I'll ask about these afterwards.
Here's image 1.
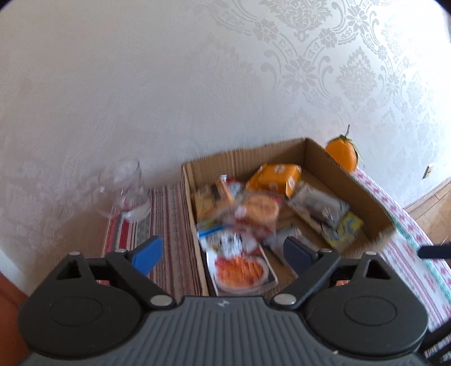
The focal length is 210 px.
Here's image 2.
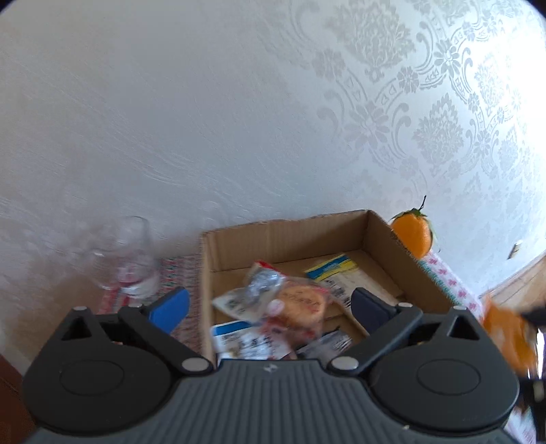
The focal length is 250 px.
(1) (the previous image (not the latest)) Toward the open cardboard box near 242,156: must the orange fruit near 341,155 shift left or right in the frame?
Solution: left
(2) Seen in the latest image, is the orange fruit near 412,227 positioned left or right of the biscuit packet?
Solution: right
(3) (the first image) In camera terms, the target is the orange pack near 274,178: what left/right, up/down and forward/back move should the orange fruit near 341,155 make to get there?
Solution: left 15.6 centimetres / down 5.2 centimetres / back 3.9 centimetres
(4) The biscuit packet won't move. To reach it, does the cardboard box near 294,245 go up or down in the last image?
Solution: down
